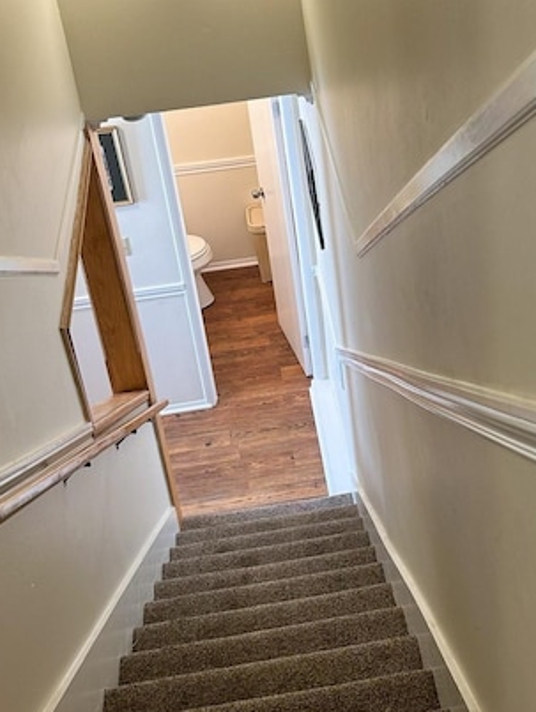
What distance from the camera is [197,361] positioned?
6.48m

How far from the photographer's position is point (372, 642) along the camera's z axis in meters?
2.43

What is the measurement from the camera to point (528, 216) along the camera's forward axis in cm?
92

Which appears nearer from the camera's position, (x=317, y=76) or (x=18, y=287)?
(x=18, y=287)

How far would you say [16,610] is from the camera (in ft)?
6.50

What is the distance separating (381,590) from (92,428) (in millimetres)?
1123

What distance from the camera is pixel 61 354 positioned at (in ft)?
8.93

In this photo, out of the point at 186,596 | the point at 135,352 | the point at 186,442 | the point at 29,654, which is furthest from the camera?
the point at 186,442

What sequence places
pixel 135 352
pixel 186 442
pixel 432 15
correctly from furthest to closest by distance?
1. pixel 186 442
2. pixel 135 352
3. pixel 432 15

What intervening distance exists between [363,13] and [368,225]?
0.70 m

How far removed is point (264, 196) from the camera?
288 inches

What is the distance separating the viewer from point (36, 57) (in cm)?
297

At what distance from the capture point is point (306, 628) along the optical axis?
2.61m

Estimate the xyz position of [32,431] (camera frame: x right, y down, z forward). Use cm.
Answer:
(-65, 20, 233)

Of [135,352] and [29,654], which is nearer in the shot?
[29,654]

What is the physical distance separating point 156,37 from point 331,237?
1.27 m

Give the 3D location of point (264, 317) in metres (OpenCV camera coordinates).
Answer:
(-0.01, -0.43, 8.22)

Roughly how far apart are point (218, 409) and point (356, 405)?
117 inches

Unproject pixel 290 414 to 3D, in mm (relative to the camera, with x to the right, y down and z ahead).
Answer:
(207, 445, 6392)

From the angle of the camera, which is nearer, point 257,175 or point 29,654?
point 29,654

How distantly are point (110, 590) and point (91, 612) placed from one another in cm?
25

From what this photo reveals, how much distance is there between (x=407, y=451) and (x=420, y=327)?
60cm

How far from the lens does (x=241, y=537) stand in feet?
12.9
